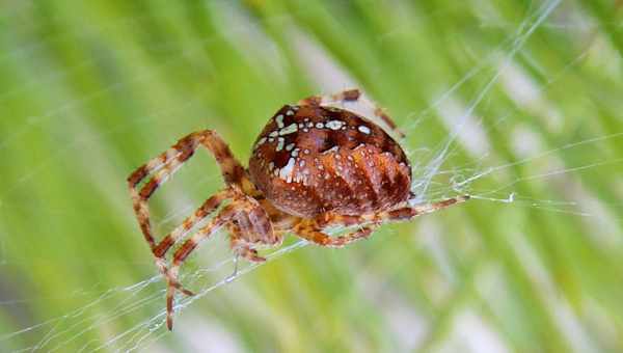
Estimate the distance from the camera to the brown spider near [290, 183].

The depth is 0.067 m.

